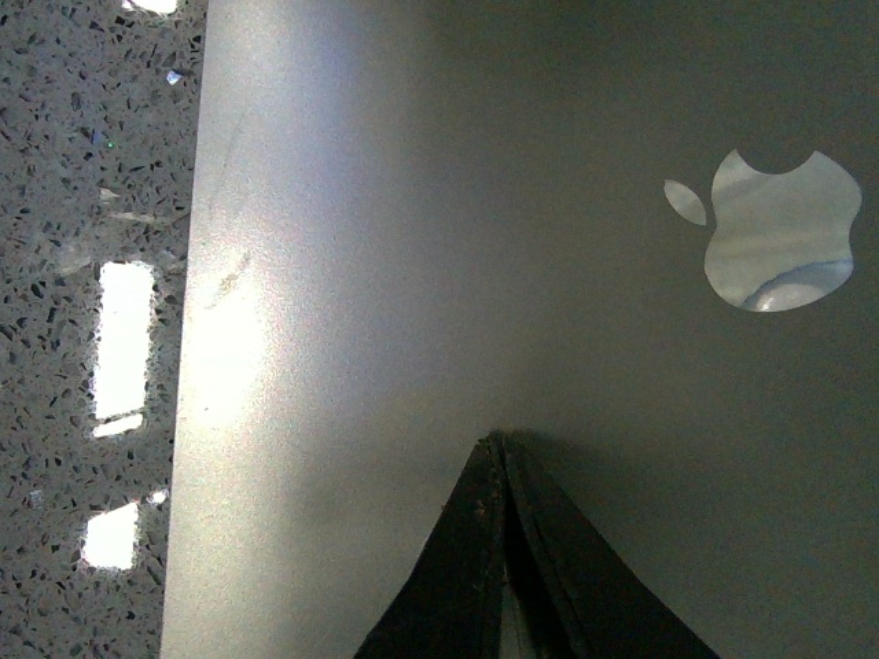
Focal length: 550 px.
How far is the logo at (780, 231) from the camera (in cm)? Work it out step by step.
Real size ≈ 2.6 cm
Edges: (717, 225), (849, 238)
Size in pixels = √((849 − 717)² + (238 − 225)²) = 133 px
Depth = focal length × real size / size in pixels = 550 × 2.6 / 133 = 10.8 cm
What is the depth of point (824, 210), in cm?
10.2
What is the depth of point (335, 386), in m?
0.103
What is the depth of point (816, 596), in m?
0.105
